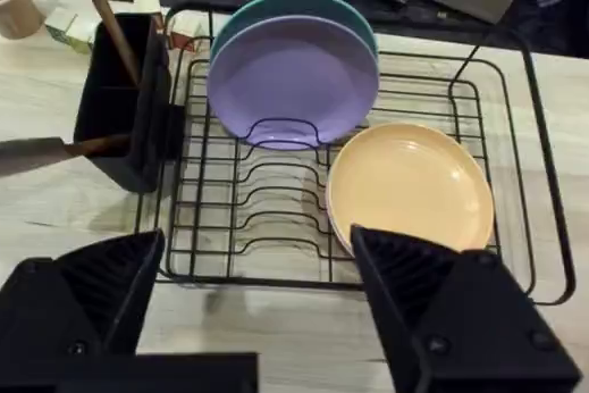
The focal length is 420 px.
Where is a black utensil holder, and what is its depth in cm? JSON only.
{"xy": [124, 108], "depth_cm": 41.5}
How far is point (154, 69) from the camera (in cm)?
40.7
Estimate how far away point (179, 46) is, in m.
0.536
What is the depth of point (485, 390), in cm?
10.4
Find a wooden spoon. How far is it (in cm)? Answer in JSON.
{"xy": [5, 158], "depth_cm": 25.2}
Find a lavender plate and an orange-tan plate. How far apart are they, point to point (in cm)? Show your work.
Lavender plate: at (293, 75), depth ≈ 43.3 cm
Orange-tan plate: at (406, 183), depth ≈ 46.6 cm
Offset in the image plane ≈ 17.2 cm
Depth offset = 46.6 − 43.3 = 3.3 cm
Distance = √(offset in the image plane² + depth offset²) = √(17.2² + 3.3²) = 17.5 cm
